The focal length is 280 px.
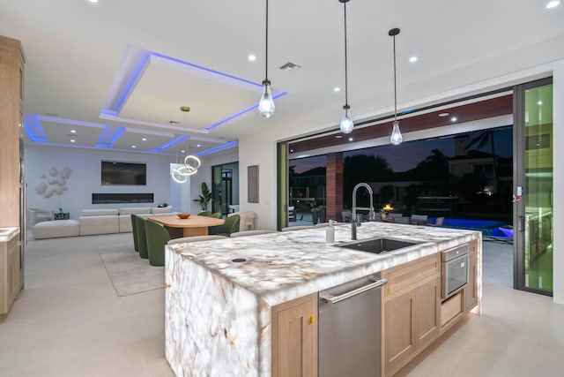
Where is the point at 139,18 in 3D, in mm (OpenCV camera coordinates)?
(-1357, -1622, 2641)

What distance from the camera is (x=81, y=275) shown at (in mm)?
4078

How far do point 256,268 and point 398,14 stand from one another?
2.67 meters

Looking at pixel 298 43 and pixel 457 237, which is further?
pixel 298 43

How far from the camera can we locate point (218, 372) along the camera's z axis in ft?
4.31

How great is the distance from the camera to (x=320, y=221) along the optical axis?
392 inches

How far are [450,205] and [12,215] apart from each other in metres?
9.08

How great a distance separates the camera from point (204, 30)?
2.85 m

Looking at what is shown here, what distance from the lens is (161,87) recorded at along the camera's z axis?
4316 mm

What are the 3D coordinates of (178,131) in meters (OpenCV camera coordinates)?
(-2.79, -1.54, 7.46)

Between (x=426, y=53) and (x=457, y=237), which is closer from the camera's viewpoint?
(x=457, y=237)

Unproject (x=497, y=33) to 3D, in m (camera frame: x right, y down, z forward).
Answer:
(2.29, -1.64, 2.94)

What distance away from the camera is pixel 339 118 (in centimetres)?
532

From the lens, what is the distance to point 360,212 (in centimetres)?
923

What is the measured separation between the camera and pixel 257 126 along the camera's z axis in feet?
22.4

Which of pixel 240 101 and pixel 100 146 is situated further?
pixel 100 146

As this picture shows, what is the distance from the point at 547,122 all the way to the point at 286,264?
363 centimetres

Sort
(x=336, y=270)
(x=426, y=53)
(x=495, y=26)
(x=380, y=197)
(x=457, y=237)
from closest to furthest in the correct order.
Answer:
(x=336, y=270) < (x=457, y=237) < (x=495, y=26) < (x=426, y=53) < (x=380, y=197)

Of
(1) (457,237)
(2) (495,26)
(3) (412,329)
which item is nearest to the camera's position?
(3) (412,329)

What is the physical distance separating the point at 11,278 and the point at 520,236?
226 inches

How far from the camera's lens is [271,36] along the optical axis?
296 centimetres

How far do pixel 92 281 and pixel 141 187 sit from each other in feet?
26.7

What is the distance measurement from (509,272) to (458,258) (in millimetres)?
2757
